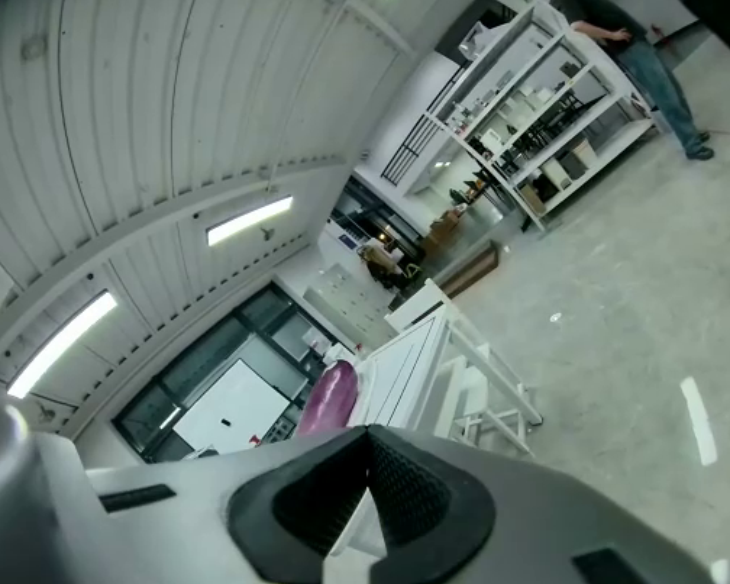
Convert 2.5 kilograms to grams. 2500 grams
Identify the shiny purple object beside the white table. It looks like an eggplant.
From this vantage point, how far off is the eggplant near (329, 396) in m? approximately 0.20 metres
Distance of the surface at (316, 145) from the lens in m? approximately 2.77 metres
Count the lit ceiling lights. There are two lit ceiling lights.
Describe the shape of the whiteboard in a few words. Flat and rectangular.
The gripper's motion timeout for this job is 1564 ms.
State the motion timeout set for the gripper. The motion timeout is 1564 ms.
